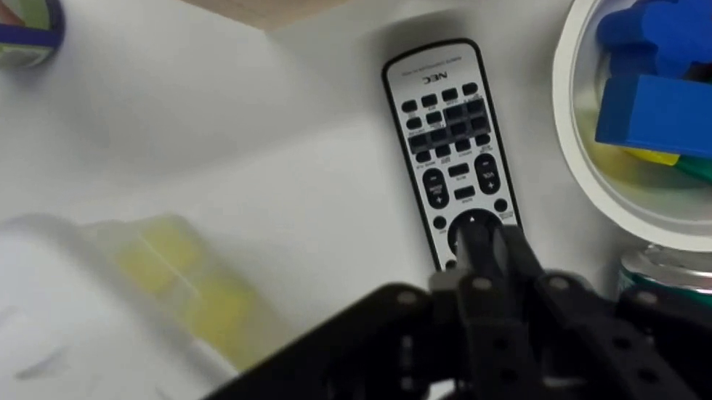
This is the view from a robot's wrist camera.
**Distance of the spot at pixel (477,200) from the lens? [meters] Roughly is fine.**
roughly 0.27 meters

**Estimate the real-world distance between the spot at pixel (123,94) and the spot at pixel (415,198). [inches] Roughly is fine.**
roughly 6 inches

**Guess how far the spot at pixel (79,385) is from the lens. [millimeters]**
roughly 178 millimeters

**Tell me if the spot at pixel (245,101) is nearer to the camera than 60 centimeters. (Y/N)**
Y

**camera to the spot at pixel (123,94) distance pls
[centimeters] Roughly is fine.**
roughly 28 centimeters

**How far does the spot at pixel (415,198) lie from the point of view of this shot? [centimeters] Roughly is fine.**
roughly 29 centimeters

